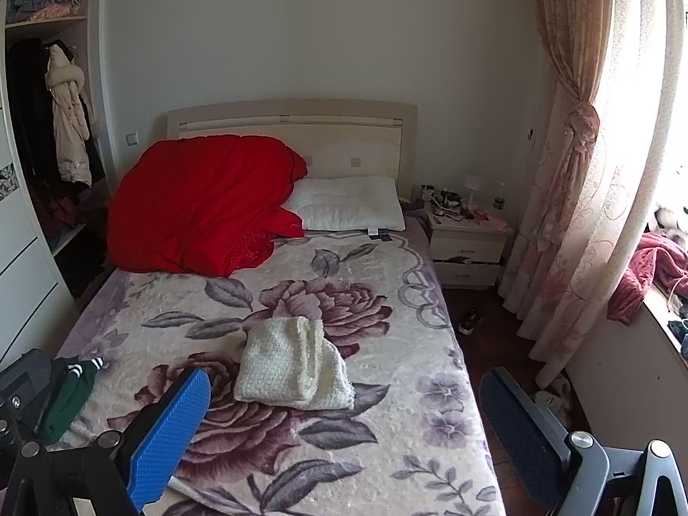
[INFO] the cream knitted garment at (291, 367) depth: 94.7 centimetres
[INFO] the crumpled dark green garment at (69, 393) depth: 72.1 centimetres
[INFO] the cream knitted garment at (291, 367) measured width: 32.4 centimetres
